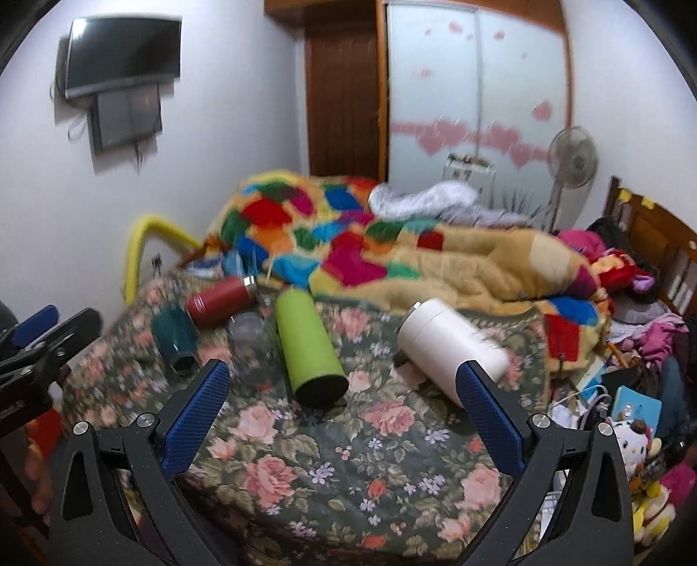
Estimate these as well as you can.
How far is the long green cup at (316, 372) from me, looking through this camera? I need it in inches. The long green cup at (316, 372) sits about 11.2 inches away.
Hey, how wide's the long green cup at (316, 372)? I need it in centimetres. Best guess: 6.1 centimetres.
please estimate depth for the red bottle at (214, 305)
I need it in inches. Roughly 16.3 inches.
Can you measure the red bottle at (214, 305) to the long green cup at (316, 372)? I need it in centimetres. roughly 23.5 centimetres
